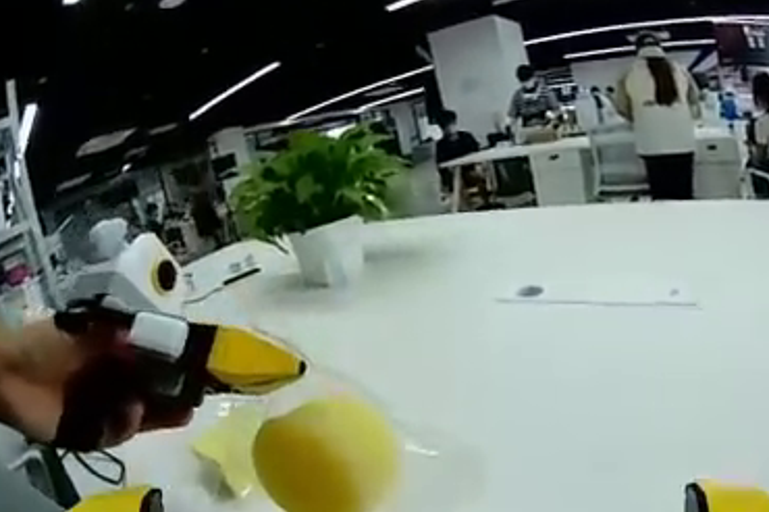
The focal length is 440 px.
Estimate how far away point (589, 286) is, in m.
0.61
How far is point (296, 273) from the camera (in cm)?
108.5
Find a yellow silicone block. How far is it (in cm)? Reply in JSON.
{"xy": [327, 458], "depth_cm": 19.4}
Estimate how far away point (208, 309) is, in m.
0.98
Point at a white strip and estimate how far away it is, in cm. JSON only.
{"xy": [202, 111], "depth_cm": 507.8}
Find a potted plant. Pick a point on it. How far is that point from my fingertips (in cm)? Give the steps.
Where the fingertips would meet: at (461, 478), depth: about 12.8 cm
Potted plant: at (308, 194), depth: about 76.3 cm
Ahead = object depth - fingertip depth = 76.3 - 12.8 = 63.5 cm
Right of the fingertips: about -22.3 cm
Down from the fingertips: about -24.7 cm
Total distance = sqrt(ahead^2 + right^2 + down^2) = sqrt(63.5^2 + (-22.3)^2 + (-24.7)^2) = 71.7 cm
